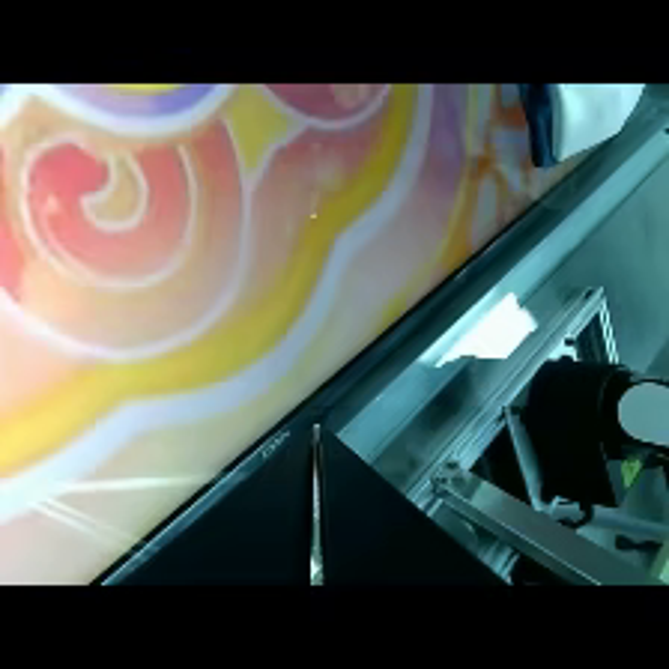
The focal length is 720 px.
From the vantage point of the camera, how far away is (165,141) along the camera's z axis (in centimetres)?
44.5

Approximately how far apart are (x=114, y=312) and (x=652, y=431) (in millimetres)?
471

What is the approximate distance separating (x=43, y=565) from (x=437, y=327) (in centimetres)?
38.4

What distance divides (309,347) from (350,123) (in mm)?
179

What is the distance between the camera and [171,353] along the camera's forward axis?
460 millimetres

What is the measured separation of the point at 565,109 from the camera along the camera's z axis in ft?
2.358

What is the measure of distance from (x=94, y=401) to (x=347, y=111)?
0.299 m

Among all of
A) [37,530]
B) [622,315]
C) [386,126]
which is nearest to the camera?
[37,530]

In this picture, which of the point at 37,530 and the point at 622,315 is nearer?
the point at 37,530

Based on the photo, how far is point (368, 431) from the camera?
56.8 centimetres

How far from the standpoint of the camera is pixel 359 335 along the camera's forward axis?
1.941ft

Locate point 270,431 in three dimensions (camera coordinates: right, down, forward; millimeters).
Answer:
(-30, 63, 526)

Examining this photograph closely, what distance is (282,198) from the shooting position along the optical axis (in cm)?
52.0

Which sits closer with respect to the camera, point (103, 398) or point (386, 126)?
point (103, 398)

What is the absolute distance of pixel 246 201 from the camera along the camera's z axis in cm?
49.6

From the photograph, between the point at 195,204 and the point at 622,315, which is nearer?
the point at 195,204

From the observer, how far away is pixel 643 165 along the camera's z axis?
36.33 inches

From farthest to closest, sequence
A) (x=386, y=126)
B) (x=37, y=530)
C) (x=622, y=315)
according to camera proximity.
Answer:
1. (x=622, y=315)
2. (x=386, y=126)
3. (x=37, y=530)

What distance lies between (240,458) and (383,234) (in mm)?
228

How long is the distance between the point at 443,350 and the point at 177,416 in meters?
0.268

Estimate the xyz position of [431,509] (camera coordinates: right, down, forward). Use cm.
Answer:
(10.0, 13.7, 60.1)

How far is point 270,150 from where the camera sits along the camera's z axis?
1.662ft

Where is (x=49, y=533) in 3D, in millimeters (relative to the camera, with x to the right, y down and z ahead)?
(-150, 107, 410)
